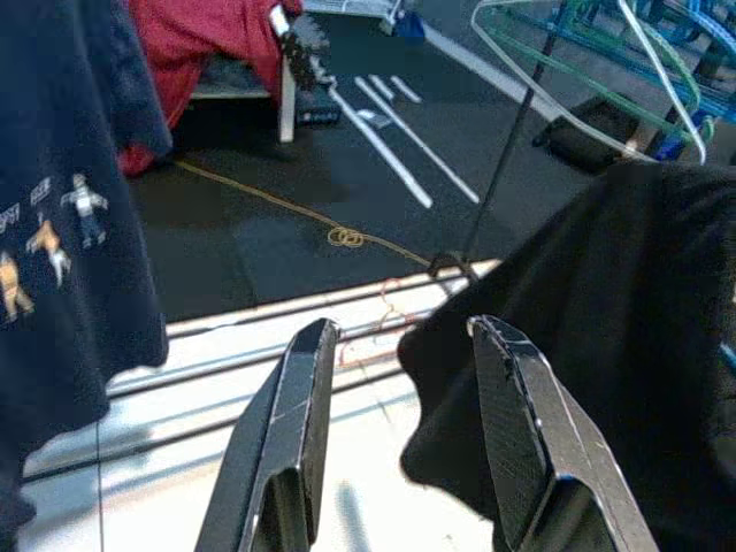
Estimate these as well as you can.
Give me the range from the camera to the spot at (638,260). (Unit: m) No need to be exact.
=> Roughly 0.30 metres from the viewpoint.
For my depth test, please say which of the spot at (63,201) and the spot at (369,503) is the farther object.
=> The spot at (369,503) is the farther one.
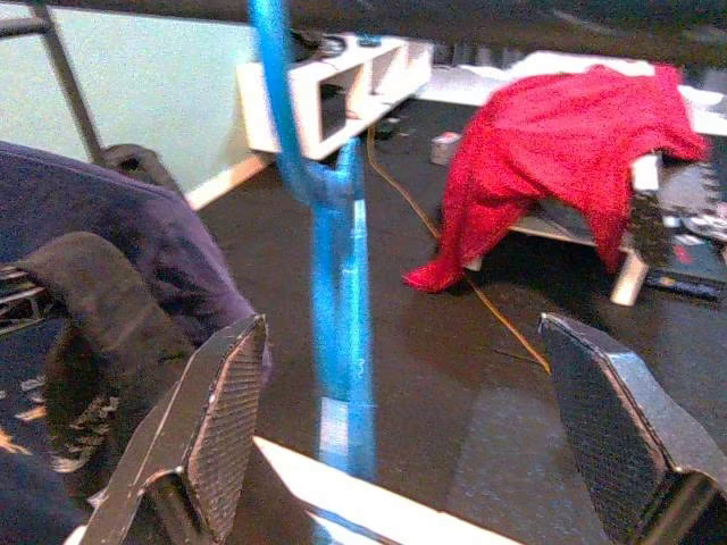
Give me the range from the camera to the spot at (207,291). (Unit: m) No need to be exact.
=> Roughly 0.32 metres from the viewpoint.
For my depth test, please say which of the spot at (160,324) and the spot at (606,140) is the farther object.
=> The spot at (606,140) is the farther one.
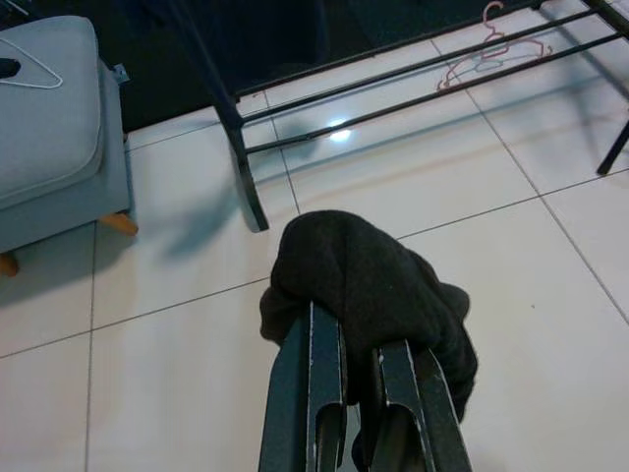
Give me the range from the camera to the spot at (601,73). (Unit: m) No need to be exact.
=> Roughly 1.02 metres from the viewpoint.
For my depth test, please say which of the spot at (609,288) and the spot at (120,215) is the farther object.
=> The spot at (120,215) is the farther one.
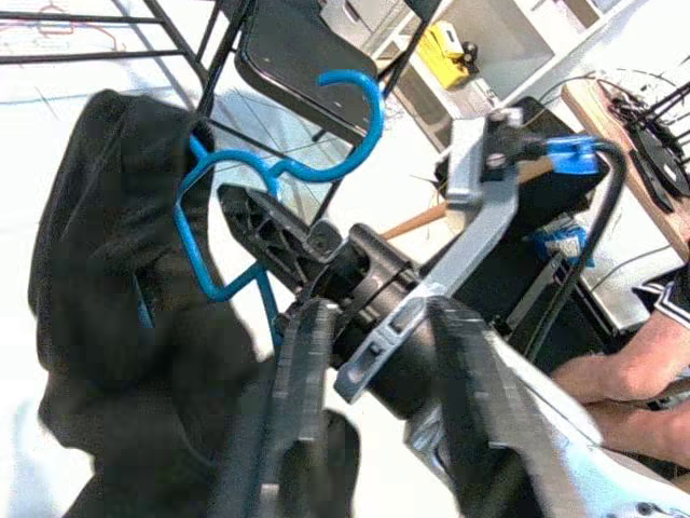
Give me the range from the camera to the spot at (320,60). (Unit: m) No need to be exact.
=> Roughly 0.90 metres from the viewpoint.
For my depth test, please say which of the spot at (473,420) and the spot at (578,103) is the farther object.
=> The spot at (578,103) is the farther one.
